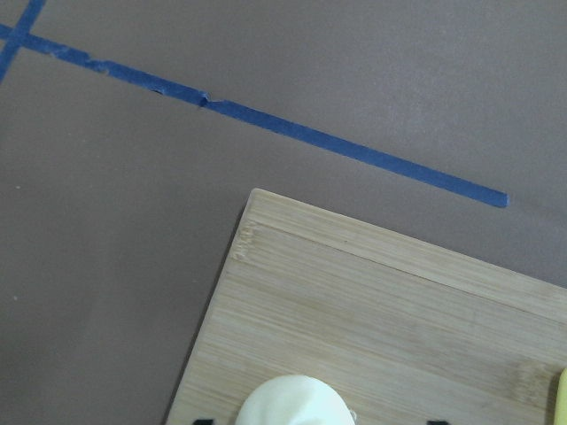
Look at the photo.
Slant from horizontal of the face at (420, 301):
0 degrees
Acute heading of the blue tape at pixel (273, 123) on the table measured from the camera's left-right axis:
19 degrees
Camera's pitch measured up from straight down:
12 degrees
